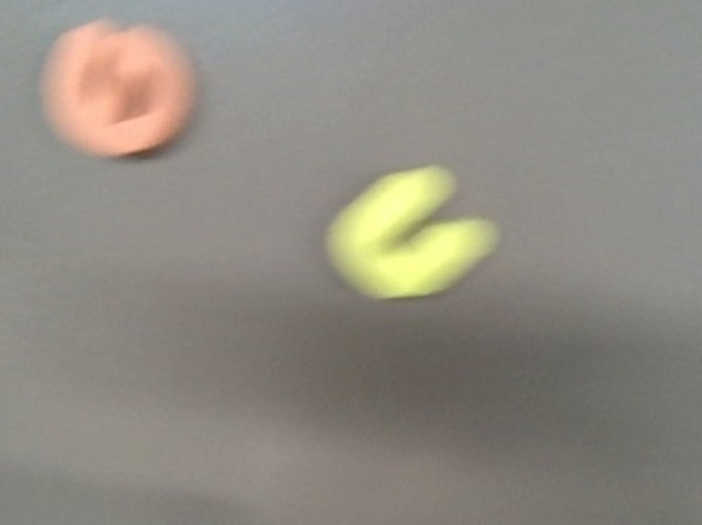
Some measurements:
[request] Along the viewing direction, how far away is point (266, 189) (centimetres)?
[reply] 17.5 cm
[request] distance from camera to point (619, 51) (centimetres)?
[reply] 17.2 cm
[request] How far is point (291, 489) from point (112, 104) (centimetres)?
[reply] 9.7 cm
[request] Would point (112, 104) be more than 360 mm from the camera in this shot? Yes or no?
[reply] no
